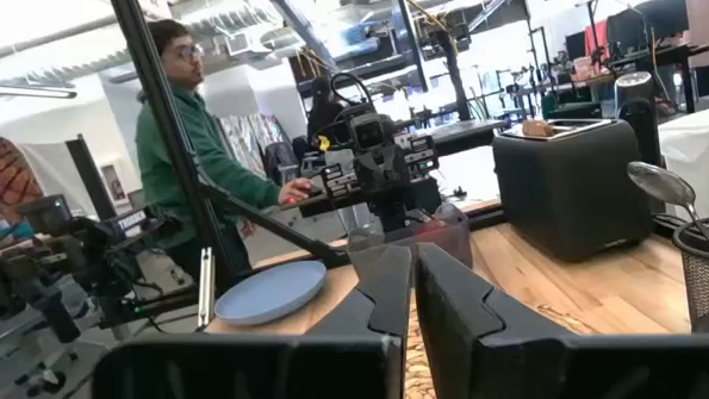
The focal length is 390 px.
* **fingertips → the dark spoon near (661, 187):** 390 mm
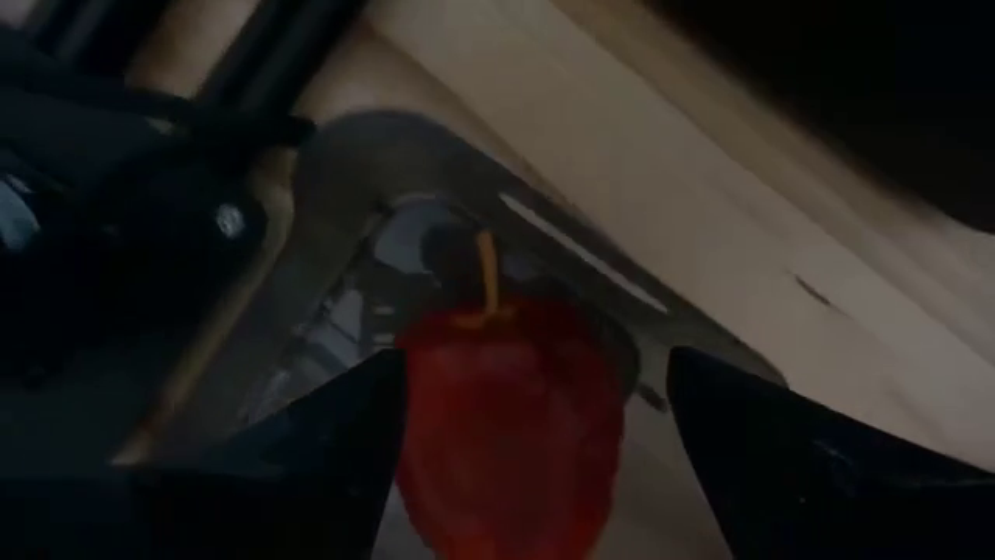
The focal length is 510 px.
* **fingertips → the glossy red apple near (510, 419):** 29 mm
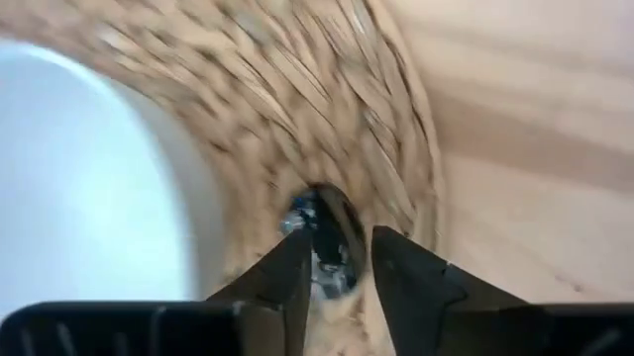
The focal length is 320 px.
* **fingertips → the spoon near (325, 246):** 48 mm
